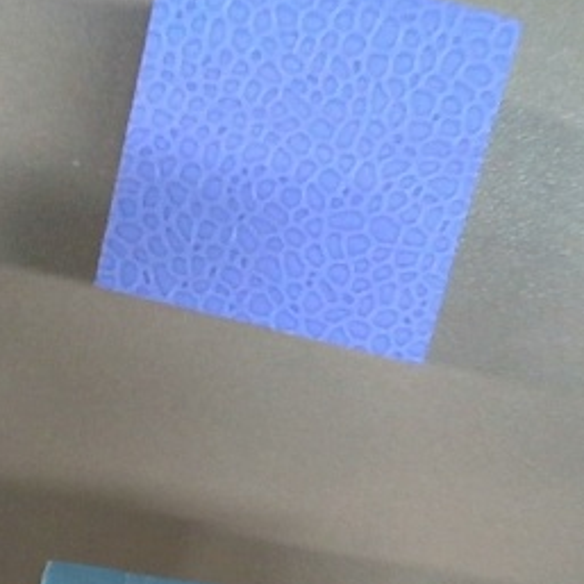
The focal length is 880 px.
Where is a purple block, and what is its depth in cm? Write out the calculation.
Pixel: (314, 114)
Edges: (135, 105), (473, 188)
Apparent size = sqrt((473 - 135)^2 + (188 - 105)^2) = 348 px
Actual size ≈ 5.7 cm
Distance = focal length * actual size / apparent size = 880 * 5.7 / 348 = 14.4 cm
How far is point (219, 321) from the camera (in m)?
0.21
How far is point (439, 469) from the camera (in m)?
0.22
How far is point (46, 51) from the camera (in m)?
0.19
